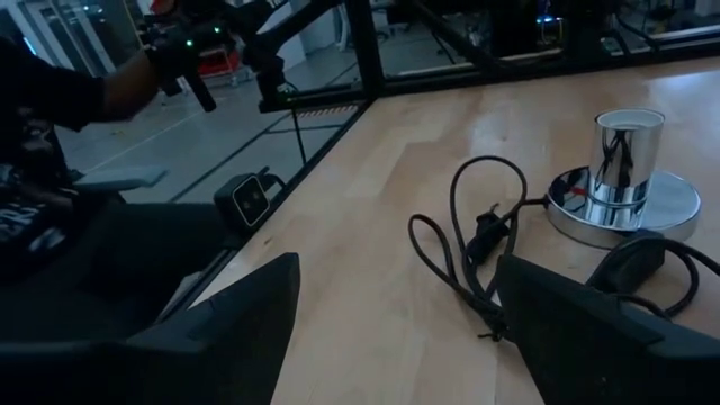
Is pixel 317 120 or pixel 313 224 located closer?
pixel 313 224

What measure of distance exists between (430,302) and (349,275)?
74mm

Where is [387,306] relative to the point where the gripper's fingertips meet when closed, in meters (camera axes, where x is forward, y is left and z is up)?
(0.152, -0.006, -0.054)

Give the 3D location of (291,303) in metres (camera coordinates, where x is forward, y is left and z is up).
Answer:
(0.099, 0.020, -0.027)

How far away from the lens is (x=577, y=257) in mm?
261

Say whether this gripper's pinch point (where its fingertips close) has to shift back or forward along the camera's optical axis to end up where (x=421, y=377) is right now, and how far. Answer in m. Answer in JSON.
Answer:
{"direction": "forward", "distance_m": 0.101}

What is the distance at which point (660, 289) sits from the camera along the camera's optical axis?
0.732 feet

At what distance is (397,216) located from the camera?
355 millimetres

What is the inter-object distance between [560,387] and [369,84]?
695 millimetres

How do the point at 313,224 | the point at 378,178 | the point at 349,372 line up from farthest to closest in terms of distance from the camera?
the point at 378,178 → the point at 313,224 → the point at 349,372

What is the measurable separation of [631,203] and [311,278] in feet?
0.824

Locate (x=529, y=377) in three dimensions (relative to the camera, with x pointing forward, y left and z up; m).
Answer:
(0.196, -0.089, -0.093)

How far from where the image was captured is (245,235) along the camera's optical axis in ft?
1.240

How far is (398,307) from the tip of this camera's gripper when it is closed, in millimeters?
159

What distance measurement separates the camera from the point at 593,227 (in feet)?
0.857

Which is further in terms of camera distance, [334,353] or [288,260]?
[334,353]

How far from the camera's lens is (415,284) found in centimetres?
27.4

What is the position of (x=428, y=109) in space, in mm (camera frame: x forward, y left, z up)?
(604, -105, 157)

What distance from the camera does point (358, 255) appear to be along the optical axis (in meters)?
0.317

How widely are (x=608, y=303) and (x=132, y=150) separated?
3.679 m

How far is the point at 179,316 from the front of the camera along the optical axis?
69mm

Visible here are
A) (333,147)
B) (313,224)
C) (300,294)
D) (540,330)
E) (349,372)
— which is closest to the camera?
(540,330)

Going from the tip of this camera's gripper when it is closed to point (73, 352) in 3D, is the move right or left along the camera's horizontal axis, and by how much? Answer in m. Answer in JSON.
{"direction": "left", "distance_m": 0.039}

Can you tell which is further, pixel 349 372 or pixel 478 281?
pixel 478 281

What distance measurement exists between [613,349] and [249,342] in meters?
0.067

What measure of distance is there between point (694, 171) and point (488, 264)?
8.27 inches

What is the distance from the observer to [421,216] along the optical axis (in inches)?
12.94
